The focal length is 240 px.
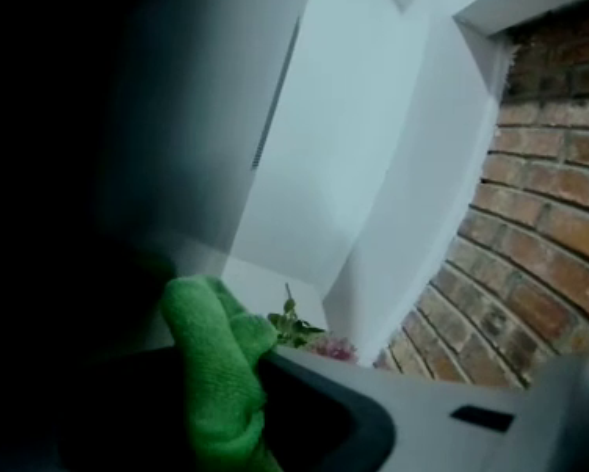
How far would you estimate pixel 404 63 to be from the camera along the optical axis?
44.8 cm

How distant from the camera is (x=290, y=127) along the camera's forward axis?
45.5 cm

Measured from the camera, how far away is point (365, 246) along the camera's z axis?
1.715ft

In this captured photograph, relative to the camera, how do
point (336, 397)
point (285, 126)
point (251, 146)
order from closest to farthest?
1. point (336, 397)
2. point (251, 146)
3. point (285, 126)

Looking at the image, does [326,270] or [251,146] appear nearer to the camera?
[251,146]

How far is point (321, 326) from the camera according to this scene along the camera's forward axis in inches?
18.13

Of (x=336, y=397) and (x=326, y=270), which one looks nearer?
(x=336, y=397)

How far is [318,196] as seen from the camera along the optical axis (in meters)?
0.501

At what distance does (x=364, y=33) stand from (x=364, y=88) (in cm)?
15.8

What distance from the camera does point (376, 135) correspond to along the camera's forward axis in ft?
1.562

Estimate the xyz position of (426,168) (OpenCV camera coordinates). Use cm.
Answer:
(26.7, -12.8, 46.2)

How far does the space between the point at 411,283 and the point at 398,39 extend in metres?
0.562

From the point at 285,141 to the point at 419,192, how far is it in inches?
11.16

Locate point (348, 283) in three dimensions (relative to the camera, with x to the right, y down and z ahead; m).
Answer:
(0.124, 0.106, 0.554)

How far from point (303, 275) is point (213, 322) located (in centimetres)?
48.4

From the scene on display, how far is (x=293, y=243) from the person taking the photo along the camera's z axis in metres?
0.531

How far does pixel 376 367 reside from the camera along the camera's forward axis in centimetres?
57.9

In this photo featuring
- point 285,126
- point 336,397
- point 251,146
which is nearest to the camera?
point 336,397

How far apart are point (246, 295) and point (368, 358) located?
408 mm

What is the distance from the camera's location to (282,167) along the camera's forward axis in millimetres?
475

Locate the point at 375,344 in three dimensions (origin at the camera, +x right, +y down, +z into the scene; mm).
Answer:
(218, 276, 609)

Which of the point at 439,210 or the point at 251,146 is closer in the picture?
the point at 251,146

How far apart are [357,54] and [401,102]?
0.190m
